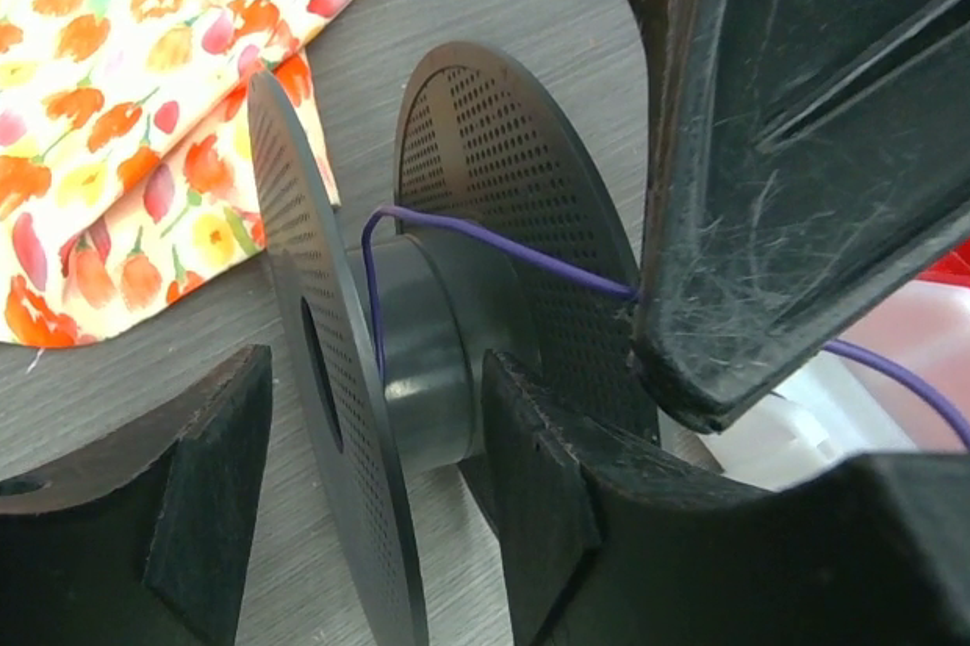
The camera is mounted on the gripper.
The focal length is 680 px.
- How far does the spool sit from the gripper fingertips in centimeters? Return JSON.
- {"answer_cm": 8.3}
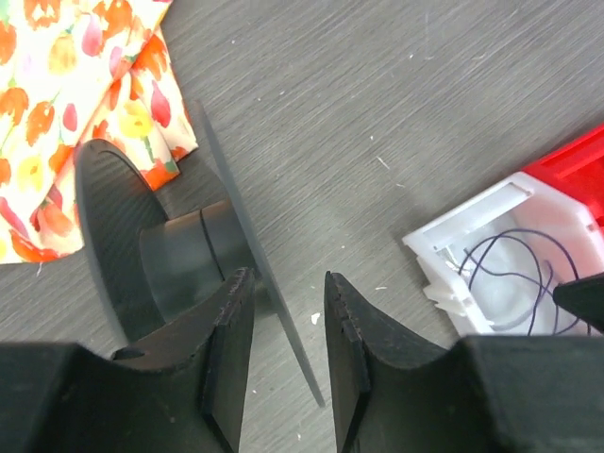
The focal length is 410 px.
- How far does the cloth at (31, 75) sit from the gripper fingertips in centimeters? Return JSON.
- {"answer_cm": 30.4}
